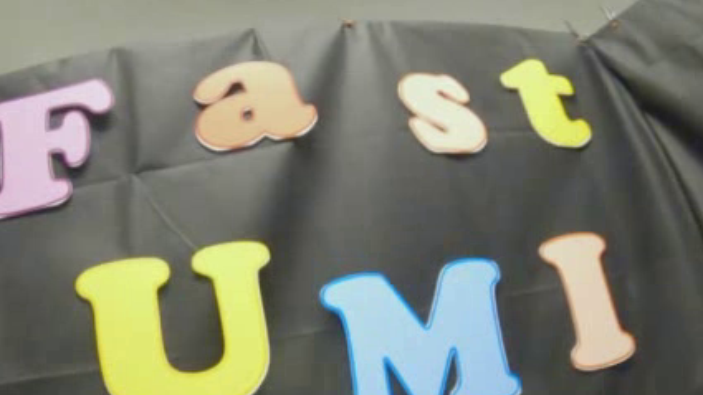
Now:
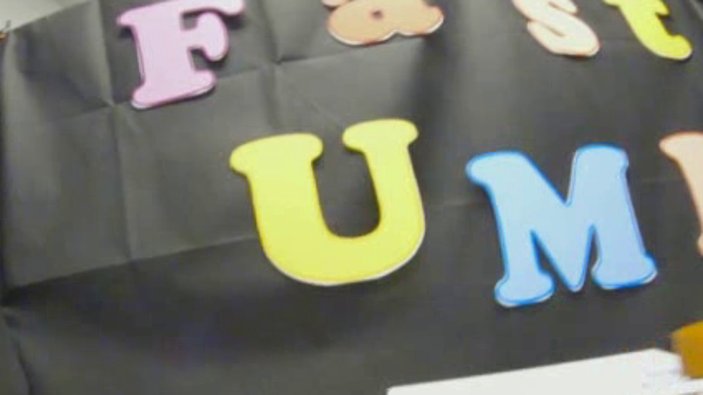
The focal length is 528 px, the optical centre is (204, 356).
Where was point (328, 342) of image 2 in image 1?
out of view
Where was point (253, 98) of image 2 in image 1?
[108, 212]
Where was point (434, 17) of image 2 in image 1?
[307, 117]
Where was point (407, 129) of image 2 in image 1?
[260, 252]
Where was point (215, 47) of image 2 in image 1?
[77, 151]
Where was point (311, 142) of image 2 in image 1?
[158, 268]
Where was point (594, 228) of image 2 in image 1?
[455, 351]
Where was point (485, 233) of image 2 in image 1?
[335, 363]
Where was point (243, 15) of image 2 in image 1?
[111, 114]
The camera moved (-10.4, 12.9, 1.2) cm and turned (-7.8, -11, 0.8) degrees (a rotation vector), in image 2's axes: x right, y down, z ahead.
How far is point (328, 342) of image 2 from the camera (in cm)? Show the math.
In image 1: out of view, so can't triangulate
Depth by eye ≈ 85.1 cm
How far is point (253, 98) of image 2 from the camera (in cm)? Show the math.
In image 1: (108, 212)
Lens distortion: too large to triangulate
Depth by eye ≈ 91.8 cm
